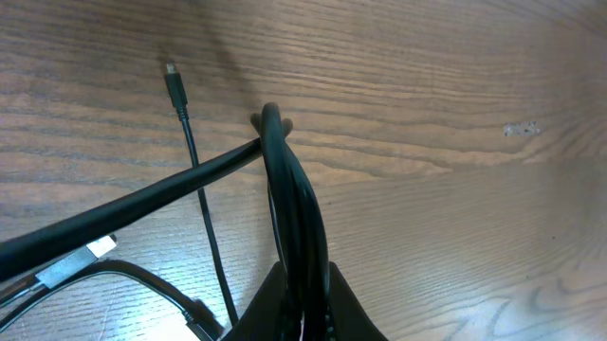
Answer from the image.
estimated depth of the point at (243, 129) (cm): 23.1
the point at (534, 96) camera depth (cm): 41.2
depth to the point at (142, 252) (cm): 20.3
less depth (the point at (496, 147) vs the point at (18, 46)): point at (18, 46)
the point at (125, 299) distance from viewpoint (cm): 20.0
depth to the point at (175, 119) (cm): 20.9
